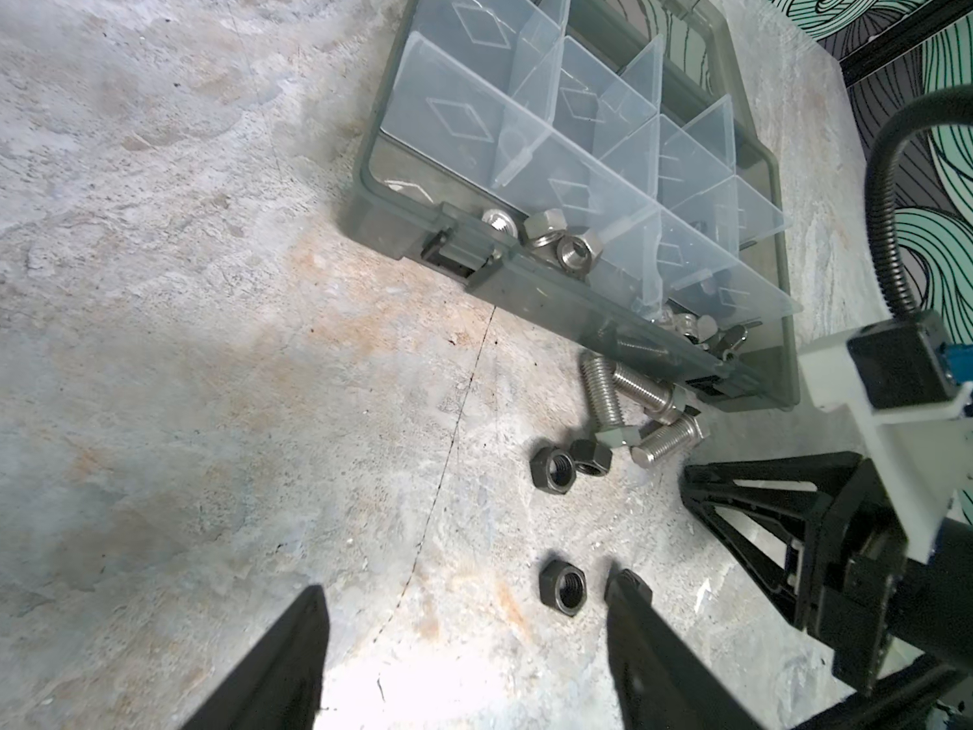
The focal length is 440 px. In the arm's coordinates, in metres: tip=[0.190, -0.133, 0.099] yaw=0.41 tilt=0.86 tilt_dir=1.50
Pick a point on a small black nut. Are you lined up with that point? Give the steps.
Small black nut: pixel (588, 452)
Where the gripper would land, going straight down: (347, 548)
Gap right in the image ~ 0.116 m
Gap up in the image ~ 0.037 m
Image right, in the arm's axes = (cos(yaw), sin(yaw)) = (cos(0.41), sin(0.41)) = (0.917, 0.399)
Image up, in the arm's axes = (-sin(yaw), cos(yaw)) = (-0.399, 0.917)
Move = gap right * image right + gap up * image up = 0.116 * (0.917, 0.399) + 0.037 * (-0.399, 0.917) = (0.092, 0.080) m
Target = tip + move = (0.190, -0.133) + (0.092, 0.080) = (0.282, -0.053) m
Length of the move = sqrt(0.092**2 + 0.080**2) = 0.122 m
Lined up (within 0.02 m)? 0.122 >= 0.02, so no
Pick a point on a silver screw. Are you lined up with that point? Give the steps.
Silver screw: pixel (674, 435)
Where the gripper would land, going straight down: (347, 548)
Gap right in the image ~ 0.189 m
Gap up in the image ~ 0.048 m
Image right, in the arm's axes = (cos(yaw), sin(yaw)) = (cos(0.41), sin(0.41)) = (0.917, 0.399)
Image up, in the arm's axes = (-sin(yaw), cos(yaw)) = (-0.399, 0.917)
Move = gap right * image right + gap up * image up = 0.189 * (0.917, 0.399) + 0.048 * (-0.399, 0.917) = (0.154, 0.119) m
Target = tip + move = (0.190, -0.133) + (0.154, 0.119) = (0.344, -0.014) m
Length of the move = sqrt(0.154**2 + 0.119**2) = 0.195 m
Lined up (within 0.02 m)? 0.195 >= 0.02, so no
